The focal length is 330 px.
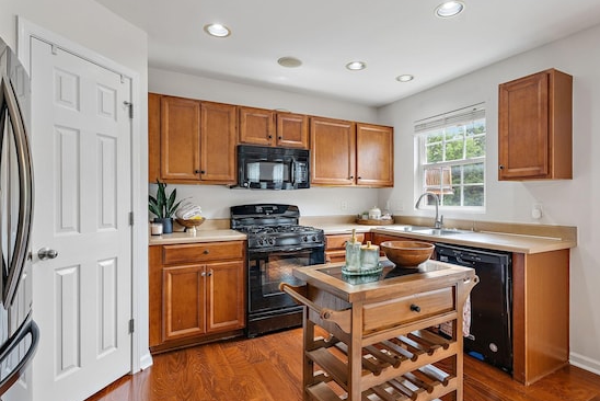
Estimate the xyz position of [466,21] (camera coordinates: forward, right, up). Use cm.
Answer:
(226, 114, 121)

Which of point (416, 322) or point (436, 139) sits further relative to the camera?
point (436, 139)

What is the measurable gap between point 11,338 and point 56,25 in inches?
68.3

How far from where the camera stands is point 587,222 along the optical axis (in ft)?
7.50

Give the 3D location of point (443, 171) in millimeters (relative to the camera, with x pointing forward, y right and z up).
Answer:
(3526, 1550, 308)

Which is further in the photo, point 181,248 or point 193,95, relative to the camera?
point 193,95

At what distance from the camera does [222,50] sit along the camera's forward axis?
2.84 m

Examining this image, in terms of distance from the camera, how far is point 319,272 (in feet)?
5.23

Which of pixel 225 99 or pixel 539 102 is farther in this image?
pixel 225 99

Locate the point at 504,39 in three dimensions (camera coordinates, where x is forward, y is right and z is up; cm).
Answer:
(251, 155, 121)

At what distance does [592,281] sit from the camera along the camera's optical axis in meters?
2.25

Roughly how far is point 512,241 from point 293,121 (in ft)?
7.49

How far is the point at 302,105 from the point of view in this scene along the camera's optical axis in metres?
3.95

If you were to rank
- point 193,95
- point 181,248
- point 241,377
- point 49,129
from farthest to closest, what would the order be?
point 193,95, point 181,248, point 241,377, point 49,129

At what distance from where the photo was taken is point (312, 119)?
362 centimetres

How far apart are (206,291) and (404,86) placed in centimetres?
286

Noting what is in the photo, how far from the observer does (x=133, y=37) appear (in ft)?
7.94

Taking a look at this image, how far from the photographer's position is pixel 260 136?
3344mm

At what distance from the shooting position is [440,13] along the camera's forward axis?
2.18 meters

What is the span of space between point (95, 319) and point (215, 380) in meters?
0.85

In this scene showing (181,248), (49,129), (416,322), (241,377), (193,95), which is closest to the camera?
(416,322)

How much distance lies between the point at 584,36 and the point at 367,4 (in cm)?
163

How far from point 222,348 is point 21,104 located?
222 centimetres
